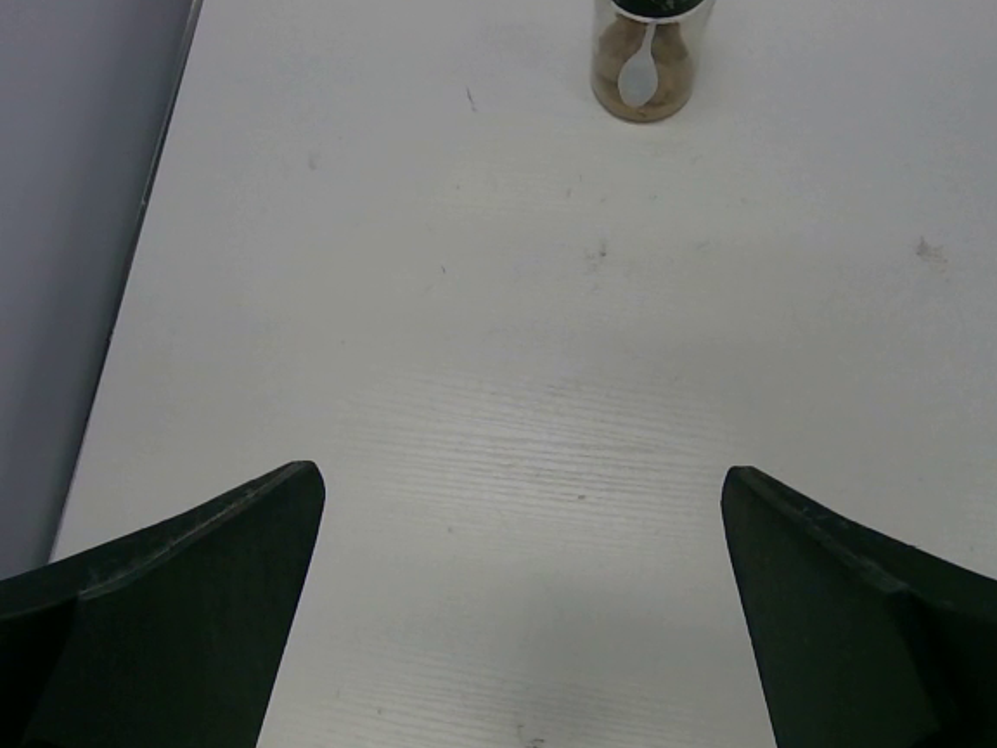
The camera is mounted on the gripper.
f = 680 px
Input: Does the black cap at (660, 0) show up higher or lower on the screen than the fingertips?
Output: In the image, the black cap at (660, 0) appears higher than the fingertips.
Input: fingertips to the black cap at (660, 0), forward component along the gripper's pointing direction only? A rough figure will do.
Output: Approximately 11 in.
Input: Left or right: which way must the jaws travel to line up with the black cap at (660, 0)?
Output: I'm going with right.
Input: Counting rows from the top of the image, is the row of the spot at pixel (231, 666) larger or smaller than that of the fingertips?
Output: The row number is larger for the spot at pixel (231, 666).
